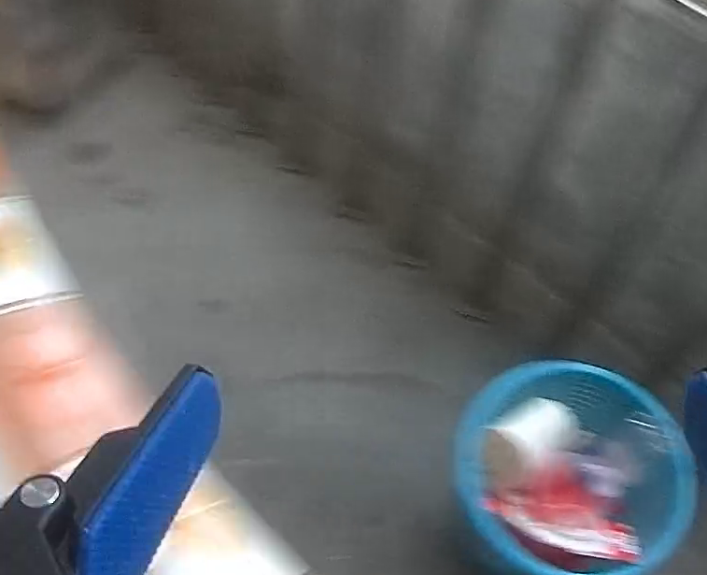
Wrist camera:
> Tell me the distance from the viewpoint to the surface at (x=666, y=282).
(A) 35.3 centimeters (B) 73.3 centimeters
B
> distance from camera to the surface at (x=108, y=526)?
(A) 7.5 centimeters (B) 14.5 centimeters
A
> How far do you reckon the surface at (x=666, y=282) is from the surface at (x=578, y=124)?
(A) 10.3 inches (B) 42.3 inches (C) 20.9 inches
A
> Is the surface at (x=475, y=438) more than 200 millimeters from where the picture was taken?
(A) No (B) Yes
B
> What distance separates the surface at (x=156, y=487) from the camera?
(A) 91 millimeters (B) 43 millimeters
A
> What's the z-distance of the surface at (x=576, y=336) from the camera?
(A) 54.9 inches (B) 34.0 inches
B
